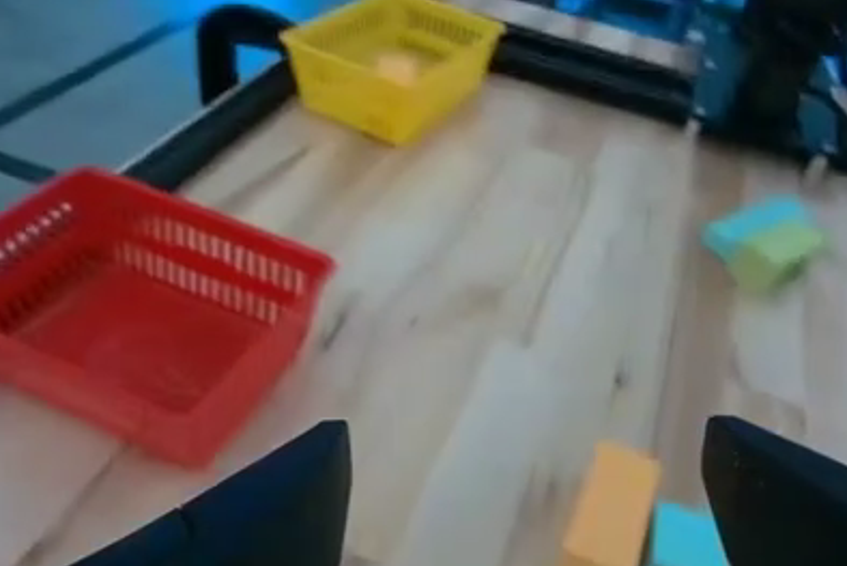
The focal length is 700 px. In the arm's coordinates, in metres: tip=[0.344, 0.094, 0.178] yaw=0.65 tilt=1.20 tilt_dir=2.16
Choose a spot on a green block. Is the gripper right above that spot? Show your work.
Green block: at (768, 261)
Going straight down, the gripper lands: below the picture
Gap right in the picture: about 0.206 m
Gap up in the picture: about 0.286 m
Picture right, in the arm's axes = (cos(yaw), sin(yaw)) = (cos(0.65), sin(0.65)) = (0.796, 0.605)
Picture up, in the arm's axes = (-sin(yaw), cos(yaw)) = (-0.605, 0.796)
Move = gap right * picture right + gap up * picture up = 0.206 * (0.796, 0.605) + 0.286 * (-0.605, 0.796) = (-0.009, 0.352) m
Goal = tip + move = (0.344, 0.094) + (-0.009, 0.352) = (0.335, 0.446) m
Length of the move = sqrt((-0.009)^2 + 0.352^2) = 0.352 m
Lined up (within 0.02 m)? 0.352 >= 0.02, so no
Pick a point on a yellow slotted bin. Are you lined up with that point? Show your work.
Yellow slotted bin: at (377, 95)
Going straight down, the gripper lands: below the picture
Gap right in the picture: about -0.051 m
Gap up in the picture: about 0.412 m
Picture right, in the arm's axes = (cos(yaw), sin(yaw)) = (cos(0.65), sin(0.65)) = (0.796, 0.605)
Picture up, in the arm's axes = (-sin(yaw), cos(yaw)) = (-0.605, 0.796)
Move = gap right * picture right + gap up * picture up = -0.051 * (0.796, 0.605) + 0.412 * (-0.605, 0.796) = (-0.290, 0.297) m
Goal = tip + move = (0.344, 0.094) + (-0.290, 0.297) = (0.054, 0.391) m
Length of the move = sqrt((-0.290)^2 + 0.297^2) = 0.415 m
Lined up (within 0.02 m)? 0.415 >= 0.02, so no
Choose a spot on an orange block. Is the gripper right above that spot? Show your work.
Orange block: at (611, 519)
Going straight down, the gripper lands: below the picture
Gap right in the picture: about 0.074 m
Gap up in the picture: about 0.092 m
Picture right, in the arm's axes = (cos(yaw), sin(yaw)) = (cos(0.65), sin(0.65)) = (0.796, 0.605)
Picture up, in the arm's axes = (-sin(yaw), cos(yaw)) = (-0.605, 0.796)
Move = gap right * picture right + gap up * picture up = 0.074 * (0.796, 0.605) + 0.092 * (-0.605, 0.796) = (0.003, 0.118) m
Goal = tip + move = (0.344, 0.094) + (0.003, 0.118) = (0.347, 0.212) m
Length of the move = sqrt(0.003^2 + 0.118^2) = 0.118 m
Lined up (within 0.02 m)? 0.118 >= 0.02, so no
